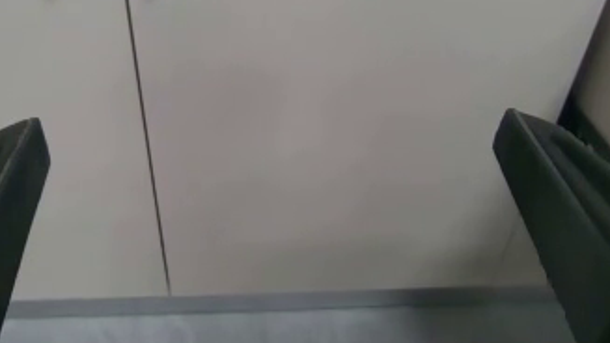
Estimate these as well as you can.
- Which of point column 200, row 306 and point column 506, row 21 is at the greater distance from the camera?
(a) point column 506, row 21
(b) point column 200, row 306
- b
- What's the camera depth reading for the cabinet doors seen at column 344, row 62?
(a) 27.7 cm
(b) 52.4 cm
- b
- depth of point column 291, row 47
(a) 78.6 cm
(b) 50.6 cm
- b
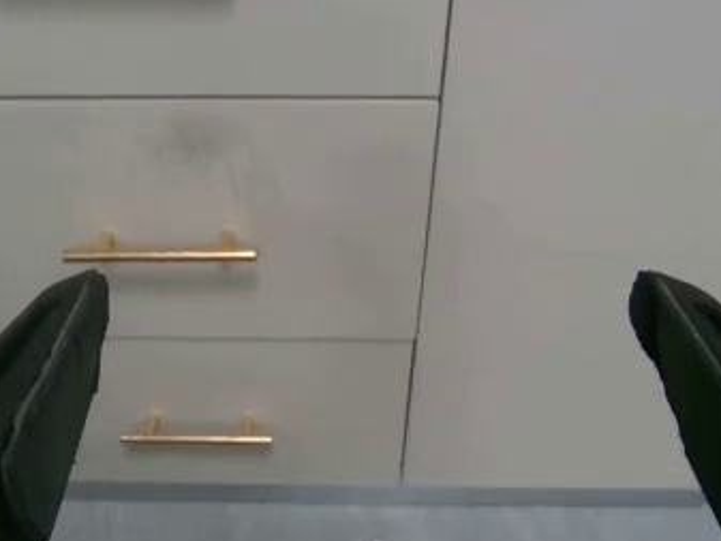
- What's the camera depth reading for the drawer handle seen at column 161, row 251?
(a) 25.1 cm
(b) 107.0 cm
(c) 51.8 cm
(d) 221.0 cm
- c
- depth of the drawers seen at column 155, row 167
(a) 15.0 cm
(b) 8.3 cm
(c) 48.8 cm
(d) 27.0 cm
- c
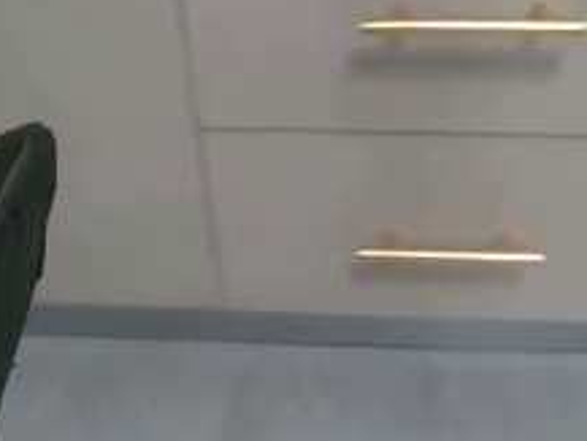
- What's the camera depth reading for point column 87, row 174?
(a) 39.1 cm
(b) 71.4 cm
- b
- depth of point column 577, row 125
(a) 64.0 cm
(b) 119.0 cm
- a
